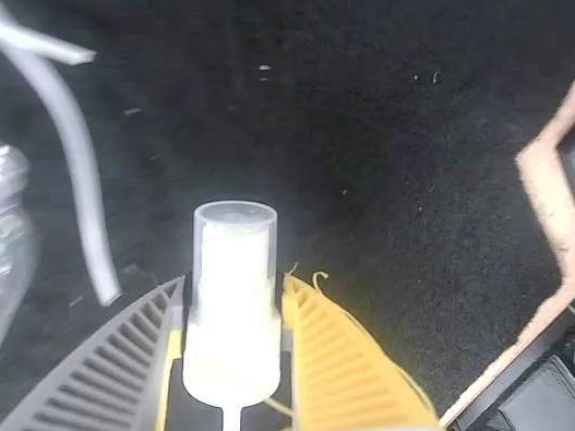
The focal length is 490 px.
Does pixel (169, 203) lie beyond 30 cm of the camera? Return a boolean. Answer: False
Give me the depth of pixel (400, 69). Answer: Its depth is about 14.8 cm.
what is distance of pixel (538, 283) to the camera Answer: That's 18.6 cm.
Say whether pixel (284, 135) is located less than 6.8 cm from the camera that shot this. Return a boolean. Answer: False
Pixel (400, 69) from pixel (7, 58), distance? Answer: The distance is about 11.3 cm.
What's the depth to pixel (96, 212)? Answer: It's about 16.2 cm away.
